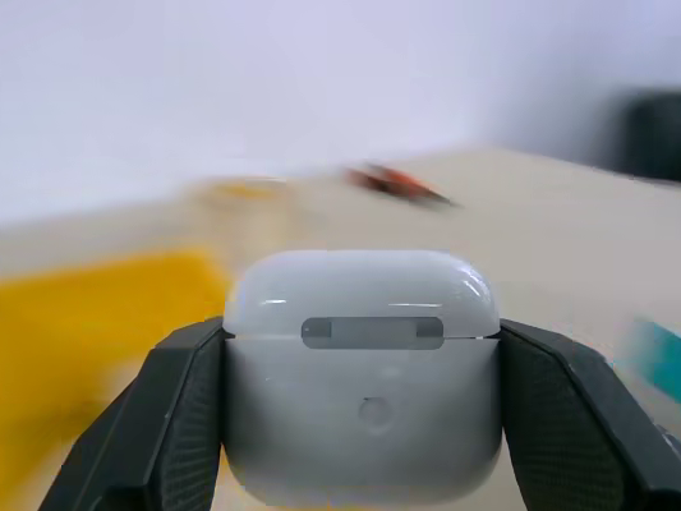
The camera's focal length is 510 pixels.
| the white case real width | 4.9 cm |
